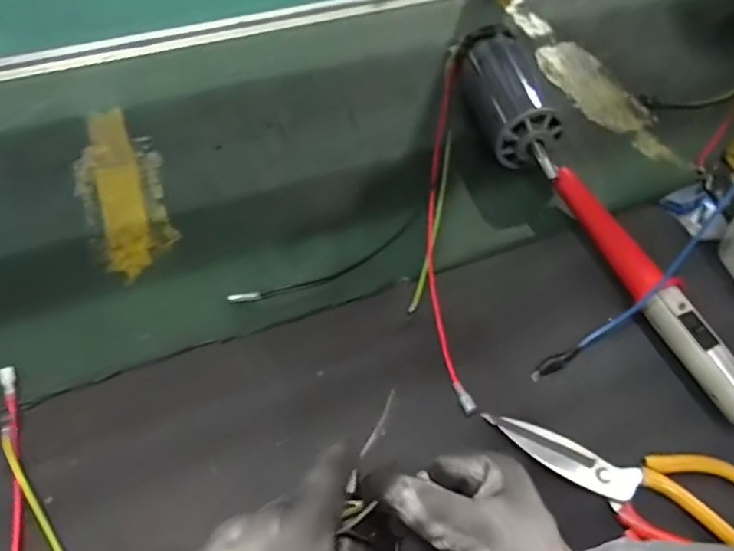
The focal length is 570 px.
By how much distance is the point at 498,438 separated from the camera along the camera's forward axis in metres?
0.394

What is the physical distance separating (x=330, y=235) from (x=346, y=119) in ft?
0.462

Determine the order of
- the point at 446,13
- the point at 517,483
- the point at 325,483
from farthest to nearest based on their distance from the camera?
1. the point at 446,13
2. the point at 517,483
3. the point at 325,483

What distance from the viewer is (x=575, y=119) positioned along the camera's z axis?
61.1cm

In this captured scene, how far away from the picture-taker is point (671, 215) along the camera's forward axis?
20.51 inches

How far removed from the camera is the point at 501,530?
28.0 cm

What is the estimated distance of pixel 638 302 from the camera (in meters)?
0.435

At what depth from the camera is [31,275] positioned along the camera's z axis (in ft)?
1.794

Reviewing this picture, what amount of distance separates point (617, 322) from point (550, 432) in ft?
0.363

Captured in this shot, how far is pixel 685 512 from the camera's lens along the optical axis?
369mm

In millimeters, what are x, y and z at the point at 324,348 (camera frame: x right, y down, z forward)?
(-32, 55, 435)

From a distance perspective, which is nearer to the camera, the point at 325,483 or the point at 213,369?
the point at 325,483

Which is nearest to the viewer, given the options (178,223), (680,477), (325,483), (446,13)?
(325,483)

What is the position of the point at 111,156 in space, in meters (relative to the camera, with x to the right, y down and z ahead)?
(-0.246, -0.114, 0.563)

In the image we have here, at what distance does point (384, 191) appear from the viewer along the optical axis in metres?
0.546

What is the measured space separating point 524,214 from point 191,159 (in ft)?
1.057

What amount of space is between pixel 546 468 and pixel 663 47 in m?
0.589

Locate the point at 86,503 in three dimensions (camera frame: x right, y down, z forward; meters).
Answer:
(-0.175, 0.142, 0.361)

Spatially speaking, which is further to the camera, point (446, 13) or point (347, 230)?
point (446, 13)

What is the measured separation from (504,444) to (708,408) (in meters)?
0.155

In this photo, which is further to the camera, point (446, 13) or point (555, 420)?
point (446, 13)

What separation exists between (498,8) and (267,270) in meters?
0.499

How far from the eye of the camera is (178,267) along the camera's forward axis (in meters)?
0.491
